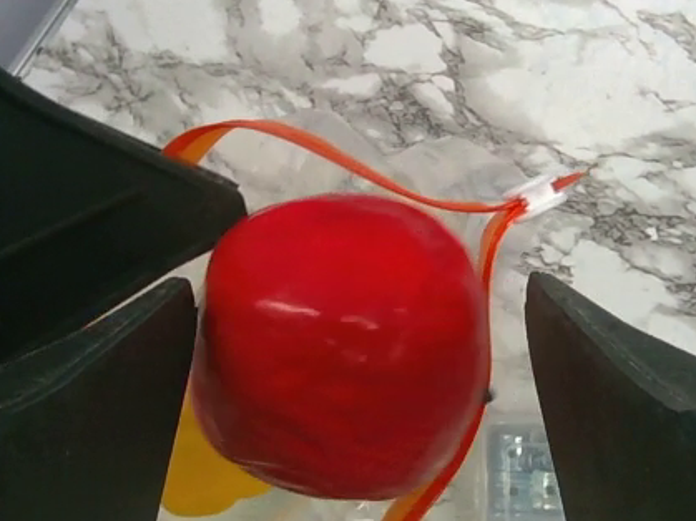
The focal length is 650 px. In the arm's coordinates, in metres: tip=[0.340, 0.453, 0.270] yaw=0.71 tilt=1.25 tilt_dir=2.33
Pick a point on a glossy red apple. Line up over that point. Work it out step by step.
Glossy red apple: pixel (341, 359)
Where the gripper would land: (358, 292)
Gap right in the image ≈ 0.000 m
Gap up in the image ≈ -0.017 m
Image right, in the arm's axes = (cos(yaw), sin(yaw)) = (cos(0.71), sin(0.71)) = (0.758, 0.652)
Image up, in the arm's axes = (-sin(yaw), cos(yaw)) = (-0.652, 0.758)
Move = gap right * image right + gap up * image up = 0.000 * (0.758, 0.652) + (-0.017) * (-0.652, 0.758) = (0.011, -0.013) m
New position = tip + move = (0.340, 0.453) + (0.011, -0.013) = (0.351, 0.440) m
Length of the move = sqrt(0.011^2 + (-0.013)^2) = 0.017 m
Lined up already (within 0.02 m)? 0.017 < 0.02, so yes
